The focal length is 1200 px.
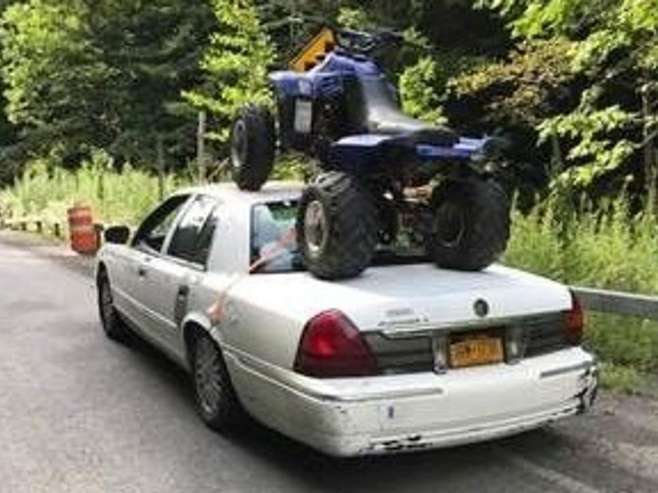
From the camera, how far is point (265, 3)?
27.6 metres

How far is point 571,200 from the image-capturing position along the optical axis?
14189 millimetres

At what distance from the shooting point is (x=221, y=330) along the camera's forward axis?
6839mm

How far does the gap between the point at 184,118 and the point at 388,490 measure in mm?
28931

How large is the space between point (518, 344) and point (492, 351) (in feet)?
0.64

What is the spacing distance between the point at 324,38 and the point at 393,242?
15.8 ft

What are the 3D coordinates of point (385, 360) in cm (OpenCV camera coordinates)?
(28, 56, 591)

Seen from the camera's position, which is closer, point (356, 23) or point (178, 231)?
point (178, 231)

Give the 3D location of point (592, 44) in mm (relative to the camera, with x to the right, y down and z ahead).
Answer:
(2747, -2103, 12470)

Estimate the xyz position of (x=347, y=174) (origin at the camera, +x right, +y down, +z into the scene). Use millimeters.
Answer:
(102, -398, 6617)

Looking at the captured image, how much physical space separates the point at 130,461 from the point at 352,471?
1253mm

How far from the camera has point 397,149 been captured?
6629 mm

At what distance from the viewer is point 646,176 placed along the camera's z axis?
753 inches

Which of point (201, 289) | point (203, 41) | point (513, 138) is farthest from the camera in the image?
point (203, 41)

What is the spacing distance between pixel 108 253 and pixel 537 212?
415 cm

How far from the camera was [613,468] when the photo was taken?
6.30 metres

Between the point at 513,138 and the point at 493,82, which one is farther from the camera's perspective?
the point at 513,138

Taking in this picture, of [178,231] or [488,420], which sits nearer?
[488,420]

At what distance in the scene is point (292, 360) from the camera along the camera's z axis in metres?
6.03

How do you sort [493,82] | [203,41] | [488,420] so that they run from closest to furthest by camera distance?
1. [488,420]
2. [493,82]
3. [203,41]

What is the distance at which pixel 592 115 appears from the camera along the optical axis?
43.5 ft

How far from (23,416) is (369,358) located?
9.40ft

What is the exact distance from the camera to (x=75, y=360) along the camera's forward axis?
939 centimetres
